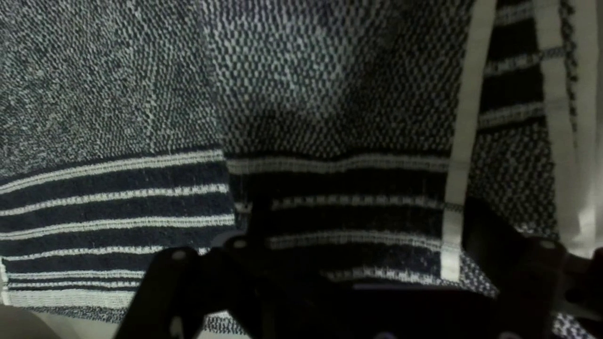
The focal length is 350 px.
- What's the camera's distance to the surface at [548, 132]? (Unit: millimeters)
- Its depth is about 143 millimeters.
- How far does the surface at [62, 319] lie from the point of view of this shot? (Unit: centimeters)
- Roughly 32.0 centimeters.
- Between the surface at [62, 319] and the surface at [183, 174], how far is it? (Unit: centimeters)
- ~23.0 centimeters
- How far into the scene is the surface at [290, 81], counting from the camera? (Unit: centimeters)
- It's 14.8 centimeters away.
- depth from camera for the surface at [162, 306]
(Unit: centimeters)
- Depth: 8.6 centimeters.
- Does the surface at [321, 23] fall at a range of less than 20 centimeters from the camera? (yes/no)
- Yes.
